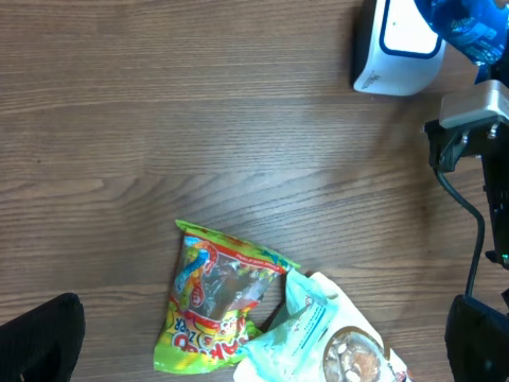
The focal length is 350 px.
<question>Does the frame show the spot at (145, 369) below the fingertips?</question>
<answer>Yes.</answer>
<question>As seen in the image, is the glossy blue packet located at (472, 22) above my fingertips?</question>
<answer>Yes.</answer>
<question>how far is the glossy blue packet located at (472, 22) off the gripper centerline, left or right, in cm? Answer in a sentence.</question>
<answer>To be in line with the glossy blue packet located at (472, 22), the fingertips should slide 17.3 centimetres to the right.</answer>
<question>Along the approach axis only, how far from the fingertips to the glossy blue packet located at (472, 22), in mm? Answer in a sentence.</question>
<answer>Measured along the approach axis, the fingertips are short of the glossy blue packet located at (472, 22) by 241 millimetres.</answer>
